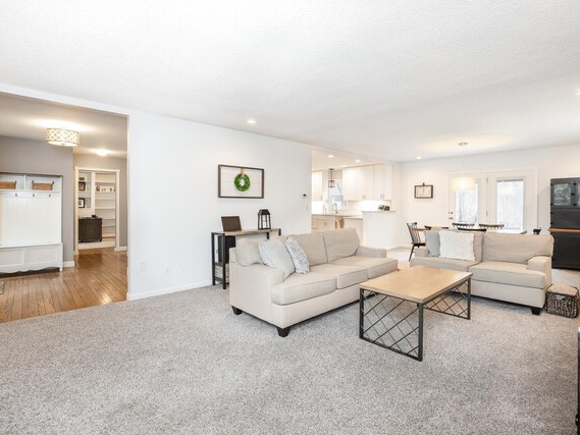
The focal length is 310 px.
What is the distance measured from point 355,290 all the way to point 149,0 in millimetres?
3191

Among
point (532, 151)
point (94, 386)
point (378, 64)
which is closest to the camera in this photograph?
point (94, 386)

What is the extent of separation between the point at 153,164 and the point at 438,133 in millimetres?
4566

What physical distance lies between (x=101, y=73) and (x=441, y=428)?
384 centimetres

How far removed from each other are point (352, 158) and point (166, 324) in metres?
5.65

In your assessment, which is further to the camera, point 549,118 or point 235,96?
point 549,118

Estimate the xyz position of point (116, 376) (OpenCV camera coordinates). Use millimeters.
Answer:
(-1251, 1151, 2265)

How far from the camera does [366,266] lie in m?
3.82

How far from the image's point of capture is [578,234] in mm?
5473

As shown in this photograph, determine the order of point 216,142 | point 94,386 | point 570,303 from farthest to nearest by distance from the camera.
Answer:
point 216,142, point 570,303, point 94,386

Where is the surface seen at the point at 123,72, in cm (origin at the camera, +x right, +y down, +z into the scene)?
(-155, -135, 292)

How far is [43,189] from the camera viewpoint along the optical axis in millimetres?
6085

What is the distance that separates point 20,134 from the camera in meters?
5.77

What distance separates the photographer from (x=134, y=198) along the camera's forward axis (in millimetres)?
4121

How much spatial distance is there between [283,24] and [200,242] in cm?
344

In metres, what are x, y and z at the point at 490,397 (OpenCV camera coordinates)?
(1.29, 1.15, 1.92)

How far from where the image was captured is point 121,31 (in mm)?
2226

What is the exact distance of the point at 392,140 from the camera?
5736mm

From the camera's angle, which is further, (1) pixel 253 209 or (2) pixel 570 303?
(1) pixel 253 209

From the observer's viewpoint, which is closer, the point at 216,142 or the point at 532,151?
the point at 216,142

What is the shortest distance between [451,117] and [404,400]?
3.75 metres

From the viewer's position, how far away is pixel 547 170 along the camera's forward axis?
6240 mm

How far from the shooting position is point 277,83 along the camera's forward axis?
3.11m
